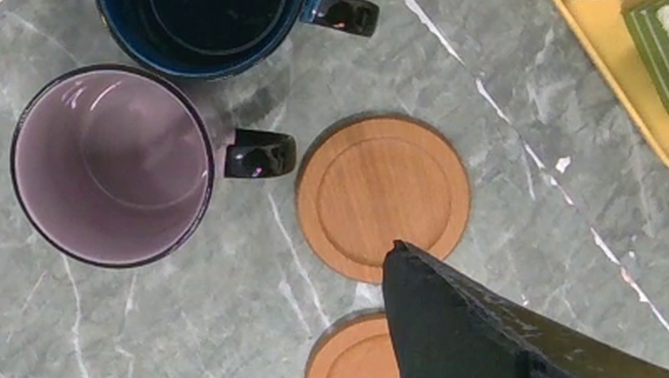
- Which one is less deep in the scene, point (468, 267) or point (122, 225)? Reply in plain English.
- When point (468, 267) and point (122, 225) are compared by distance to the camera, the closer is point (122, 225).
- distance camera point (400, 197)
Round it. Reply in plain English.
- From the look of it, point (400, 197) is 39 cm from the camera.
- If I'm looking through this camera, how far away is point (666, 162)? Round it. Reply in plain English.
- The estimated depth of point (666, 162) from the camera is 39 cm.
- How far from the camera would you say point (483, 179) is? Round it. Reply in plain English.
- From the look of it, point (483, 179) is 40 cm from the camera.
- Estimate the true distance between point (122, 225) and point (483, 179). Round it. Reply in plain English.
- As the crow flies, point (122, 225) to point (483, 179) is 19 cm.
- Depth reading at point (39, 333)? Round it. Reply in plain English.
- Point (39, 333) is at a depth of 40 cm.
